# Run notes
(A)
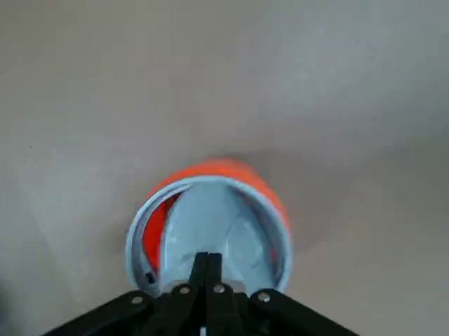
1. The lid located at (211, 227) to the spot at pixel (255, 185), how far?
8 cm
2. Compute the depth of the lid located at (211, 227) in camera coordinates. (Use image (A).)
24 cm
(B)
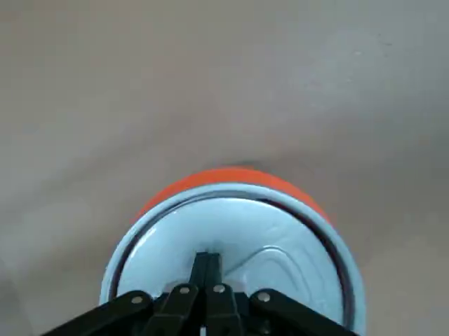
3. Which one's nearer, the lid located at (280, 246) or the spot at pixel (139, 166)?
The lid located at (280, 246)
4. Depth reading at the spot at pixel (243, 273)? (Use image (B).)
16 cm
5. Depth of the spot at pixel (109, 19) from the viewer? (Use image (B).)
37 cm
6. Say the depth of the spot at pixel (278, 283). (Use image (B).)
16 cm
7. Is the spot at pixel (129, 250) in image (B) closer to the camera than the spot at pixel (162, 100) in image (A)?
Yes
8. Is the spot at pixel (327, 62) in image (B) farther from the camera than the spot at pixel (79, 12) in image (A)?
No
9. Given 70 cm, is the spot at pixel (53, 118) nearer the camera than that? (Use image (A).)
Yes
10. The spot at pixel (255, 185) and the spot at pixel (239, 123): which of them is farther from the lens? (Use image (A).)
The spot at pixel (239, 123)
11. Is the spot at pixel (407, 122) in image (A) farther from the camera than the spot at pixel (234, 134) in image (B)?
Yes
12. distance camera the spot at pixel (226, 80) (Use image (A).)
45 cm
